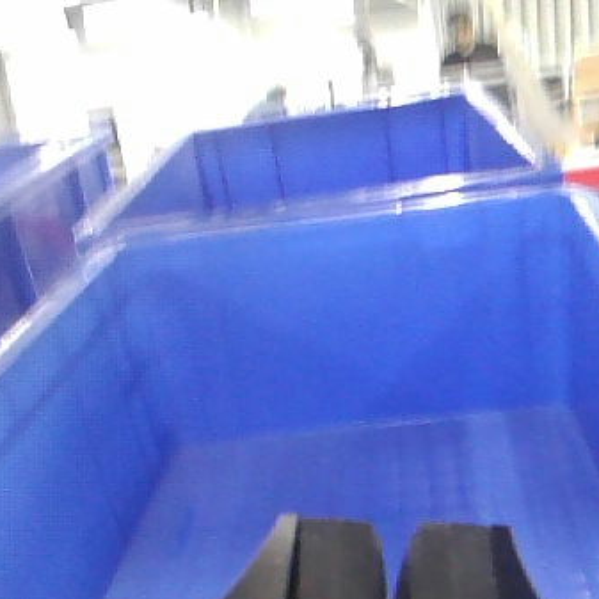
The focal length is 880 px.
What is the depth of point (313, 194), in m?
1.078
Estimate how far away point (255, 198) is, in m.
1.078
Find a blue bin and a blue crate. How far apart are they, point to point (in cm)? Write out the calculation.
Blue bin: at (480, 359), depth ≈ 60.9 cm
Blue crate: at (370, 155), depth ≈ 106.3 cm
Offset across the image ≈ 27.2 cm
Depth offset = 106.3 − 60.9 = 45.4 cm
Total distance = √(offset across the image² + depth offset²) = √(27.2² + 45.4²) = 52.9 cm
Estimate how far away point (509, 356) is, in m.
0.608
